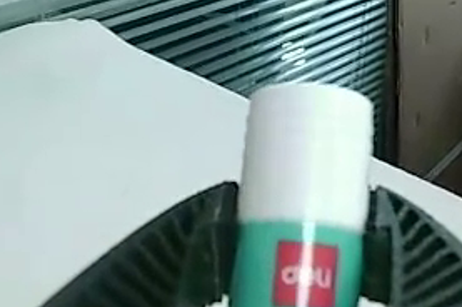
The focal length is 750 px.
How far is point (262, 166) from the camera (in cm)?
13.0
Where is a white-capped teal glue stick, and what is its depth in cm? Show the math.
Pixel: (302, 201)
Endpoints: (233, 284), (357, 294)
Span in pixels = sqrt((357 - 233)^2 + (294 - 284)^2) = 124 px
True span ≈ 2.1 cm
Depth = focal length * true span / span in pixels = 750 * 2.1 / 124 = 12.7 cm
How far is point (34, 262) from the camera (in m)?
0.45
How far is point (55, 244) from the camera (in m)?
0.47
